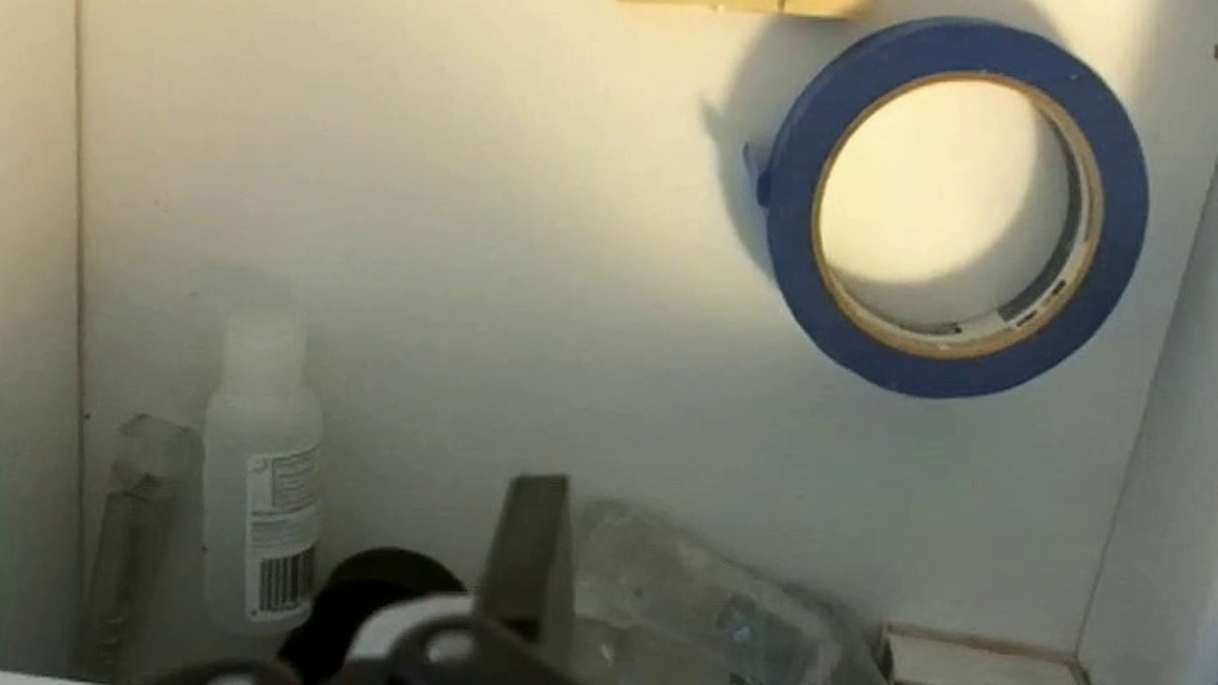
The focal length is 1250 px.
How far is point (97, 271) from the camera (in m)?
0.39
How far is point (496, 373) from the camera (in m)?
0.39
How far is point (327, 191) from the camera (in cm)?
37.8
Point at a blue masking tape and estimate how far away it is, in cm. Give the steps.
Location: (977, 357)
Endpoints: (770, 250), (1144, 162)
Span in the image = √((1144 - 770)² + (250 - 162)²) = 384 px
Actual span ≈ 10.5 cm
Depth = focal length · actual span / span in the image = 1250 · 10.5 / 384 = 34.2 cm
